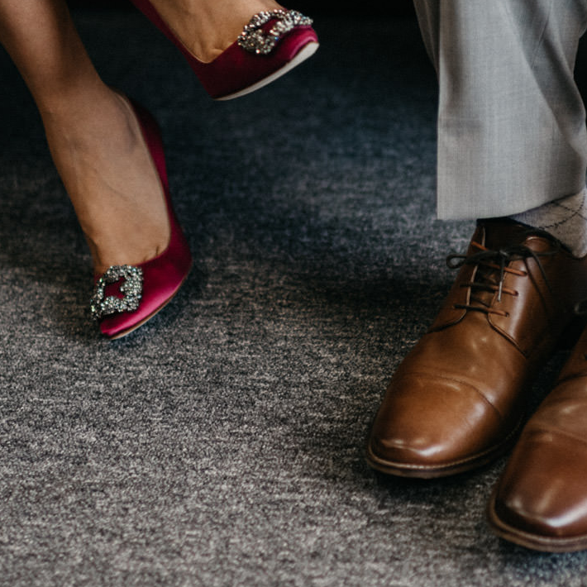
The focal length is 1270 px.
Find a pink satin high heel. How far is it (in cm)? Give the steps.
Location: (156, 272)
Opposite edges: (124, 336), (156, 120)
Span in pixels = sqrt((156 - 124)^2 + (336 - 120)^2) = 218 px
True span ≈ 16.1 cm
Distance from the camera = focal length * true span / span in pixels = 1270 * 16.1 / 218 = 93.8 cm
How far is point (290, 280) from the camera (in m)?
0.987
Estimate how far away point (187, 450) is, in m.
0.810
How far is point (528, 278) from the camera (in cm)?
82.8
